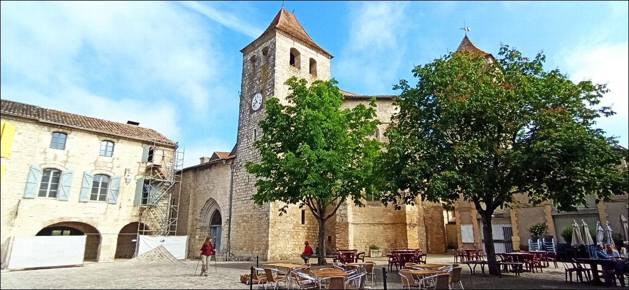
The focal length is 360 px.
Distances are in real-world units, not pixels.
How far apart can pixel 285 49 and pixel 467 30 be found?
14824mm

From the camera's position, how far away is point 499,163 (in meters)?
10.8

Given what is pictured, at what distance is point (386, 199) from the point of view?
12.4m

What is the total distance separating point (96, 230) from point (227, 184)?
294 inches

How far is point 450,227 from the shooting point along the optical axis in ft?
83.4

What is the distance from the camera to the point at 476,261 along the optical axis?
35.8ft

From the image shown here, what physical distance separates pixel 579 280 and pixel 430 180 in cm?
480

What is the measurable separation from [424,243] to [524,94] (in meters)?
13.1

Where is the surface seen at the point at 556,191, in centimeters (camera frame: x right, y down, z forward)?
(686, 130, 1020)

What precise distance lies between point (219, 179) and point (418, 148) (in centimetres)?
1610

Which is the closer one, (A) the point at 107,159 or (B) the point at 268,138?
(B) the point at 268,138

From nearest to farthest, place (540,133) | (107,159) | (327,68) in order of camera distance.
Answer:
1. (540,133)
2. (107,159)
3. (327,68)

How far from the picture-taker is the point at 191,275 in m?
12.2

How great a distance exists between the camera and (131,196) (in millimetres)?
21359

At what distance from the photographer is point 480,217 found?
19.8m

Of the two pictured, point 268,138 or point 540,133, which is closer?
point 540,133

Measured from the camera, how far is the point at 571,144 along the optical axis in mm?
9195

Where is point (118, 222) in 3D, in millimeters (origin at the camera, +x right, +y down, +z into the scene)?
(-11043, 4383, 20344)

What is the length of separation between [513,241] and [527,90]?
37.5 feet

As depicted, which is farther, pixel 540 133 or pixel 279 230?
pixel 279 230

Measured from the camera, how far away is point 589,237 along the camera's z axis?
14.0 meters

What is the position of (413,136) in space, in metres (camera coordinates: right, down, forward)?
(3.11, -0.25, 11.29)

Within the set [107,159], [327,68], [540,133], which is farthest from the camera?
[327,68]
